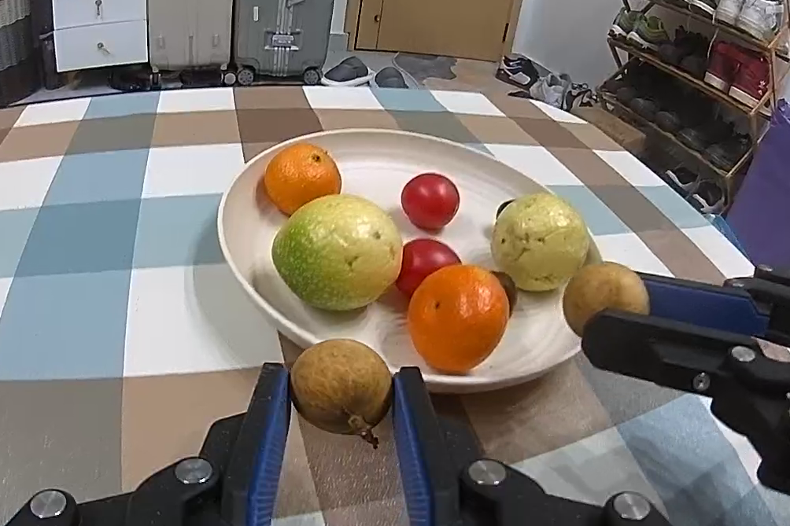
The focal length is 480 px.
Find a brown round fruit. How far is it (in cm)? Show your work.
Pixel: (338, 380)
Endpoints: (326, 431), (356, 341)
Span in the image = √((356 − 326)² + (431 − 341)²) = 95 px
Physical span ≈ 2.3 cm
Distance from the camera = focal length × physical span / span in the image = 480 × 2.3 / 95 = 11.6 cm
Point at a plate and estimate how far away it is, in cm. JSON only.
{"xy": [378, 163], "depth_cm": 30.9}
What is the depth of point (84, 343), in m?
0.18
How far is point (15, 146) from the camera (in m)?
0.30
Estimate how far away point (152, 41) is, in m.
1.59
